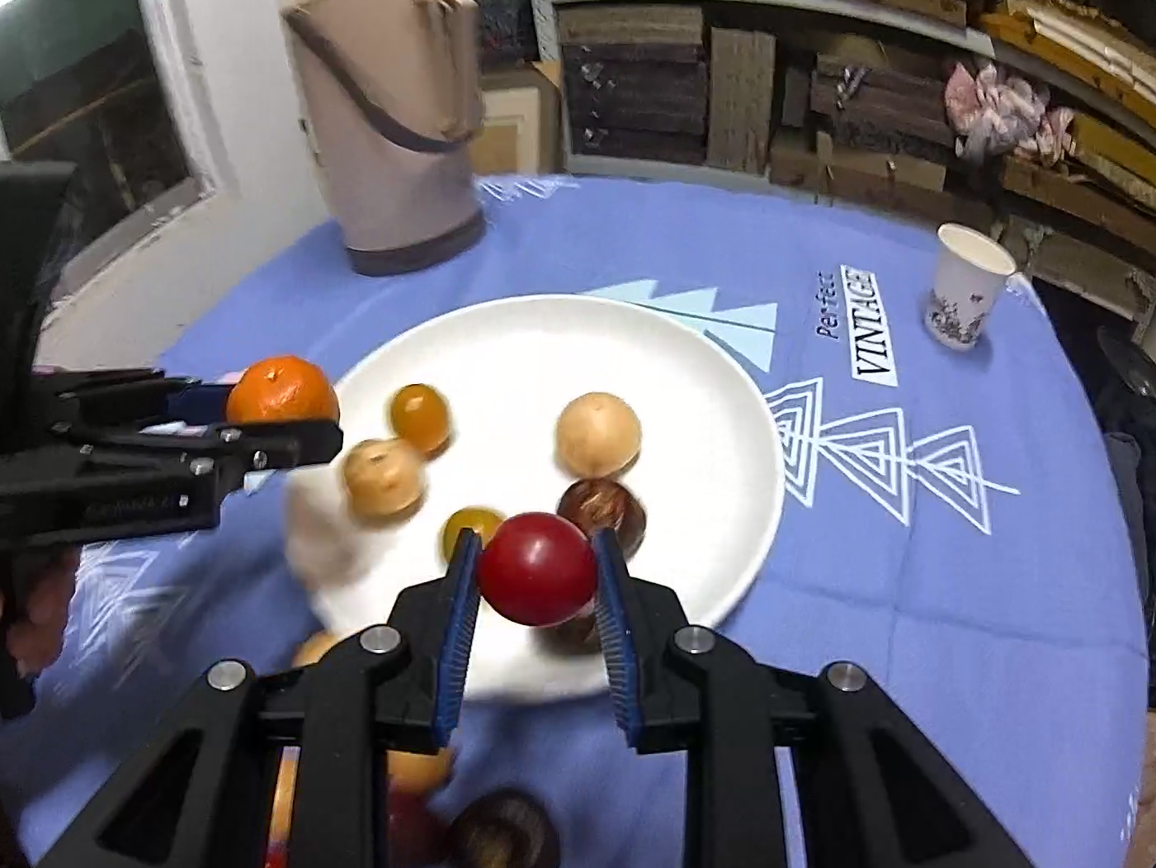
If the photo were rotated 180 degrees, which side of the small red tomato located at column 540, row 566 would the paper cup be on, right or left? Left
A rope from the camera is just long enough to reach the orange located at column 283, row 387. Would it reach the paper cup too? No
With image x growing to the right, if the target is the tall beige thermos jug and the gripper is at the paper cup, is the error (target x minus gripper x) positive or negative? Negative
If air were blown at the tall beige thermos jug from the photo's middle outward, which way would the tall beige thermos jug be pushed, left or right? Left
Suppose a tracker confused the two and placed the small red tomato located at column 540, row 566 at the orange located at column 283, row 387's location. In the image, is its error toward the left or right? Left
